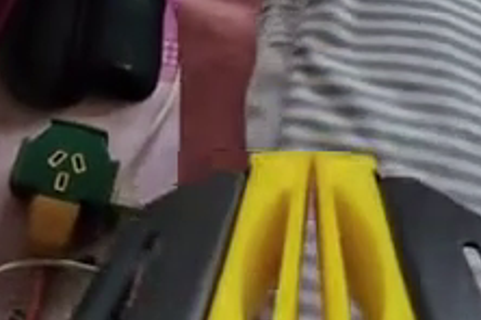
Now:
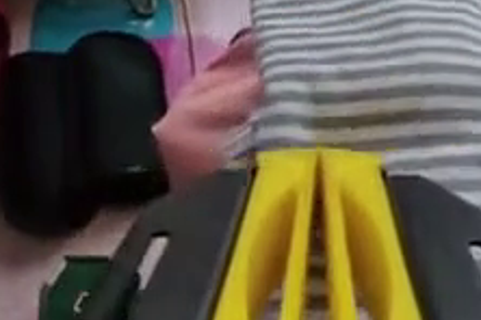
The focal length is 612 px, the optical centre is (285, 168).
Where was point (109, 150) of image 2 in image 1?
[108, 48]
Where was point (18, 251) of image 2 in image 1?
[7, 116]
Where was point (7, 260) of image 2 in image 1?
out of view
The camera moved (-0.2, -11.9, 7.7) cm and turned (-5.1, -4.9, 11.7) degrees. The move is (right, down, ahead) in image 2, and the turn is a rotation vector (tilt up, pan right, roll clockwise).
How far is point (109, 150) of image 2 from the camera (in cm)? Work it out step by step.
Match in image 1: (108, 48)
Lens distortion: too large to triangulate
Depth ≈ 49.0 cm
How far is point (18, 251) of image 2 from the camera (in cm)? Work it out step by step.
Match in image 1: (7, 116)
Lens distortion: too large to triangulate
Depth ≈ 48.8 cm
